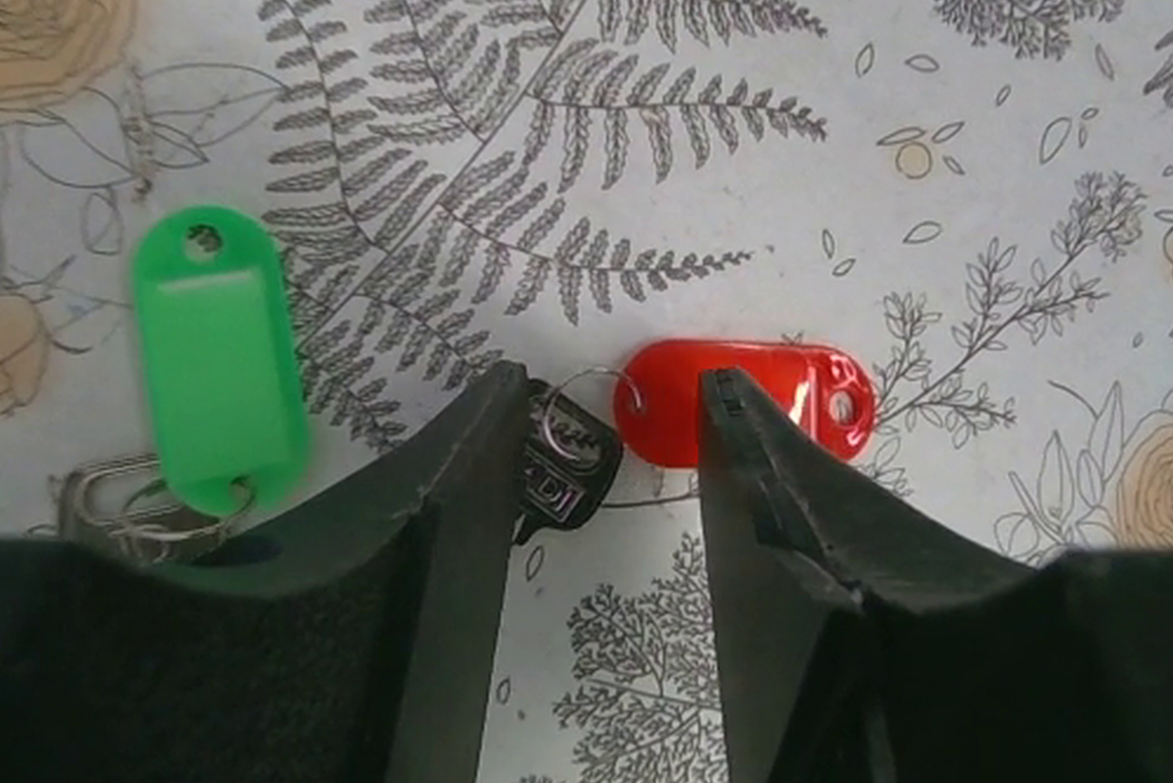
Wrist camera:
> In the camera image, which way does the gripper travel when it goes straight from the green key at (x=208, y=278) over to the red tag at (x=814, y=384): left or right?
Right.
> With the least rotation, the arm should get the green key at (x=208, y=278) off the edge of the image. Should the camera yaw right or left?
Right.
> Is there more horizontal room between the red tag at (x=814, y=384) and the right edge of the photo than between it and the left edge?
No.
